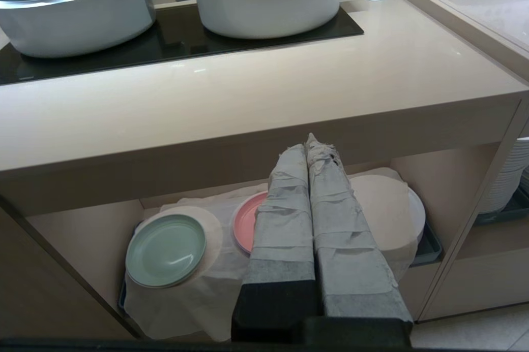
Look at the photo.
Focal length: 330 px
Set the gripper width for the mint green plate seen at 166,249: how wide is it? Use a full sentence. The real-world width of the mint green plate seen at 166,249 is close to 186 mm.
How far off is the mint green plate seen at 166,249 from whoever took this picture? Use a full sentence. The mint green plate seen at 166,249 is at a depth of 785 mm.
